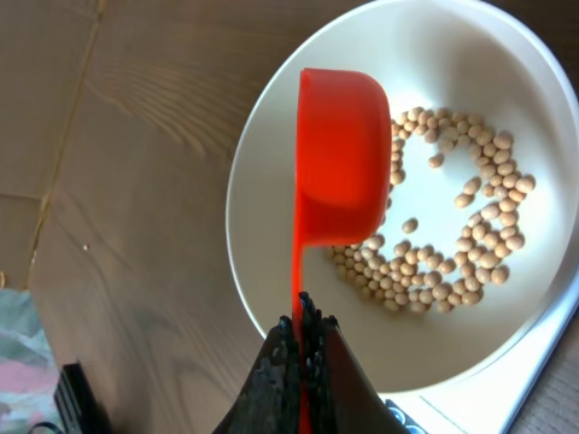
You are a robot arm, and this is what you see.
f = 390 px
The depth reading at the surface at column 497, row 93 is 17.3 centimeters.
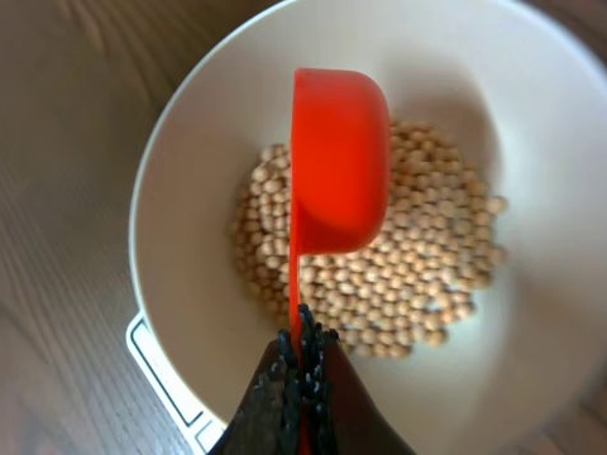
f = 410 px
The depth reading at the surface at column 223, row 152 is 18.8 centimeters.
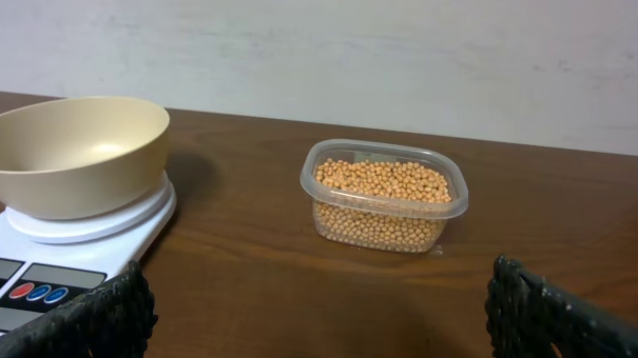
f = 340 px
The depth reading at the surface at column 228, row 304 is 28.7 centimeters.
